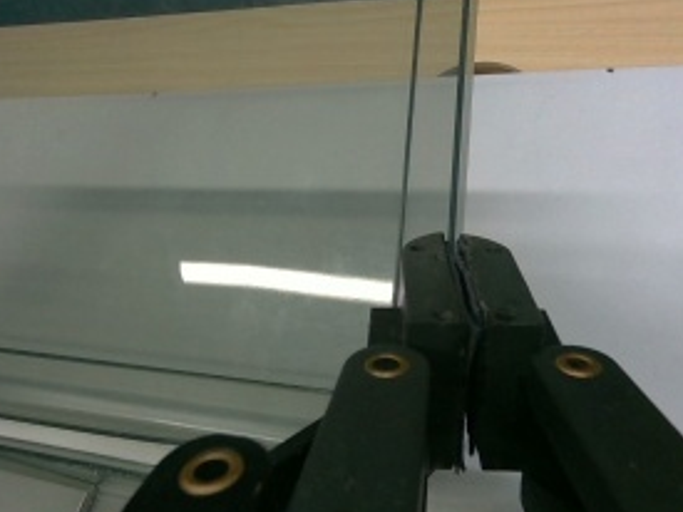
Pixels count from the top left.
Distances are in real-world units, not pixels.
I'd like to know the distance between the point at x=632, y=398 and the point at x=567, y=95. Answer in a sentence.
I get 15.3 cm.
What's the camera's distance to the point at x=642, y=505? Tell me briefly.
Estimated at 4.6 cm.
Give me the depth of the point at x=649, y=85. Answer in a sentence.
It's about 17.6 cm away.
quick check: the point at x=632, y=398 or the point at x=510, y=36 closer to cam? Answer in a sentence.
The point at x=632, y=398 is nearer the lens.
What's the z-distance of the point at x=567, y=95 from the camera? Answer in a sentence.
The camera is 18.6 cm from the point at x=567, y=95.
I'd like the distance from the camera to the point at x=609, y=41. Tell me briefly.
Close to 23.1 cm.
